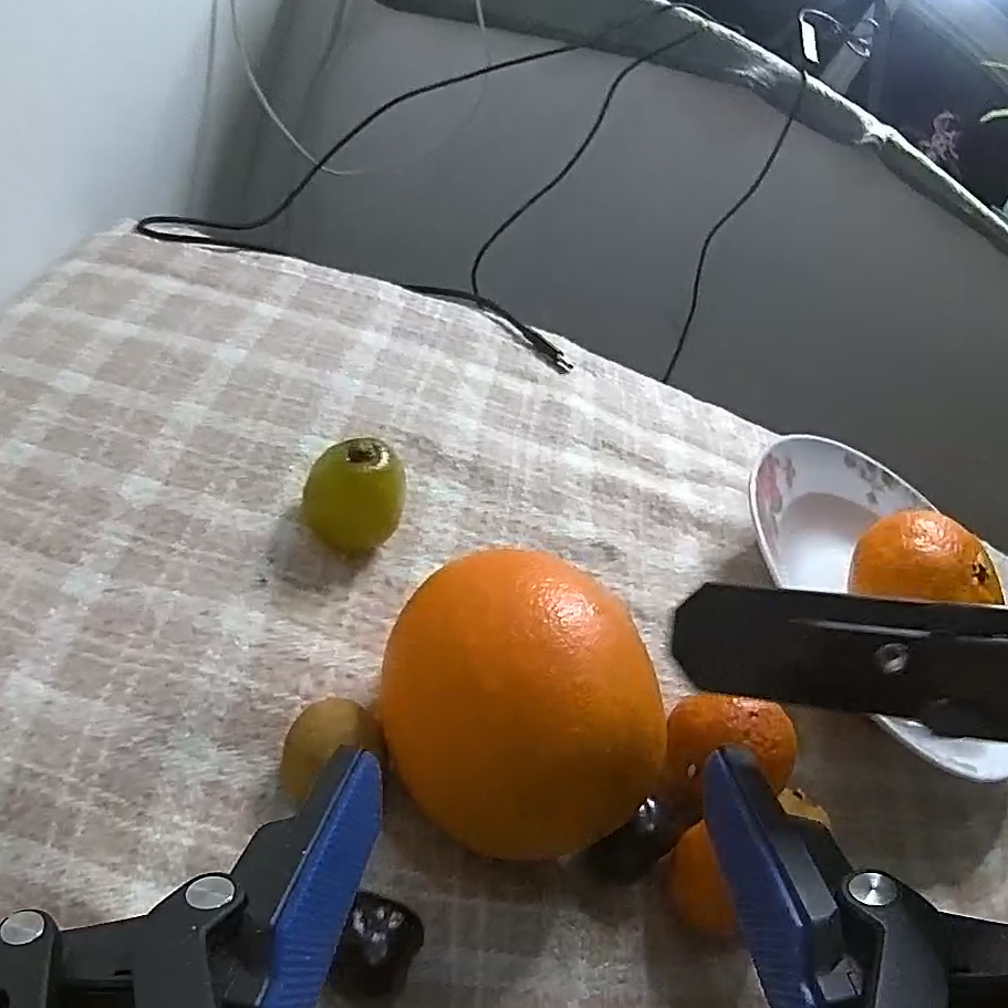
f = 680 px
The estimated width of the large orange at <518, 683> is 60 millimetres.
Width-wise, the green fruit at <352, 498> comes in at 30 millimetres.
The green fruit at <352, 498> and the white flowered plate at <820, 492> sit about 221 millimetres from each other.
